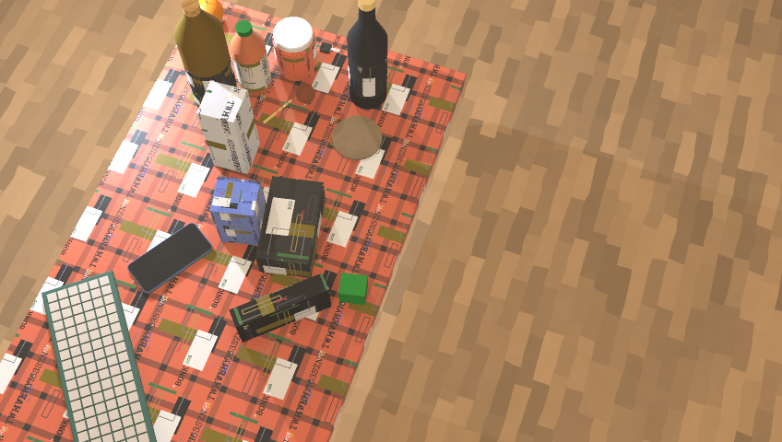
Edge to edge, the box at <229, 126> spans 0.10 meters.
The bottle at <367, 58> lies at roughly 1.66 meters from the camera.
